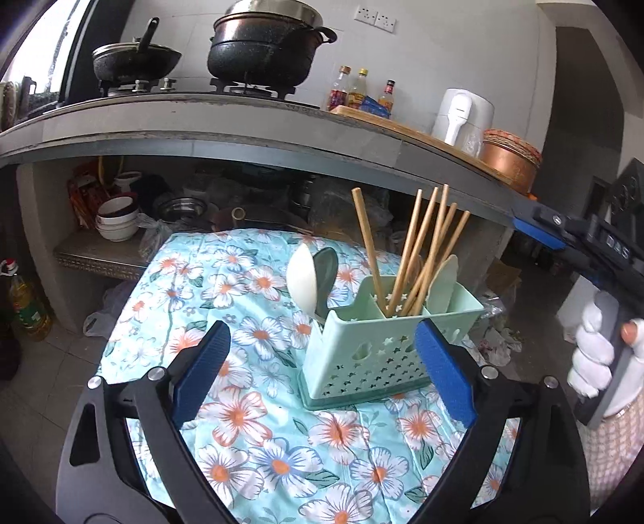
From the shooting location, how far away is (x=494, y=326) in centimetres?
127.7

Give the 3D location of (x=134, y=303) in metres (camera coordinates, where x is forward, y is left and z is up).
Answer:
(0.285, 0.282, -0.070)

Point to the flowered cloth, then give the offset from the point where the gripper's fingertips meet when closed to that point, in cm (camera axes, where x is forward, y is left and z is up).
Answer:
[249,435], offset (5.6, 7.2, -14.0)

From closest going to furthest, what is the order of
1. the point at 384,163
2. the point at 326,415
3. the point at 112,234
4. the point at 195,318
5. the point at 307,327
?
the point at 326,415
the point at 195,318
the point at 307,327
the point at 384,163
the point at 112,234

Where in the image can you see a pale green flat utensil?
(444, 278)

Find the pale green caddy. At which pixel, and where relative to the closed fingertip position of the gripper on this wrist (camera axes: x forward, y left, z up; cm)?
(362, 355), offset (7.6, -3.5, -5.3)

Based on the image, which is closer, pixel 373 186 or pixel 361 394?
pixel 361 394

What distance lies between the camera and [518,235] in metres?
3.246

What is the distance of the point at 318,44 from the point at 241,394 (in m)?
0.730

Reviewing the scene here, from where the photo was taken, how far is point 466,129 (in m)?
0.678

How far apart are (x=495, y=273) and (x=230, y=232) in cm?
116.6

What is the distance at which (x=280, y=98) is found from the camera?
0.573 meters

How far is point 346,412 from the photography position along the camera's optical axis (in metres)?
0.235

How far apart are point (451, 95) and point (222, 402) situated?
108.3 cm

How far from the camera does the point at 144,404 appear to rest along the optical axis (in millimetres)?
50

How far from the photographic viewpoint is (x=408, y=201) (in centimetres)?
99.5

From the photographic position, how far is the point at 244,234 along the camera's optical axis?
46.4 centimetres

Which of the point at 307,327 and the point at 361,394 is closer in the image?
the point at 361,394

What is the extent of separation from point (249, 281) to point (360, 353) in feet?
0.746

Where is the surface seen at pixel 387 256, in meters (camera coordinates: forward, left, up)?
(0.548, -0.144, -0.001)
